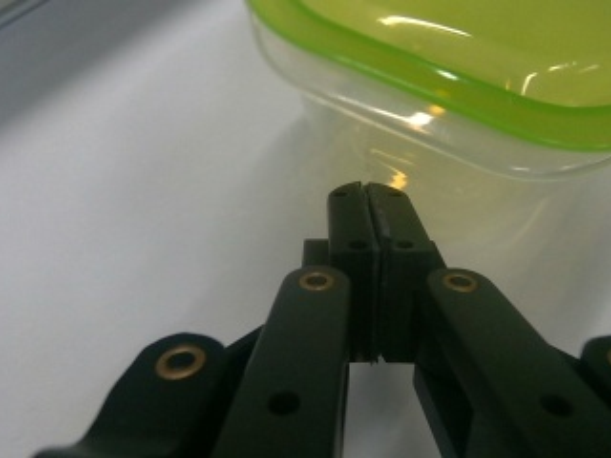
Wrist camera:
[INFO] point 27,355 or point 363,77 farther away: point 363,77
[INFO] point 41,163 range from camera (mm): 140
[INFO] point 568,312 z-depth (mm): 112
[INFO] point-to-point distance point 409,395–point 363,77 (mm): 102
[INFO] Euclidean point 27,355–point 302,27 (mm): 134
[INFO] point 568,312 → point 41,163 length (mm): 168
[INFO] point 302,27 observed depth (mm): 151
[INFO] point 390,317 camera range (mm): 83
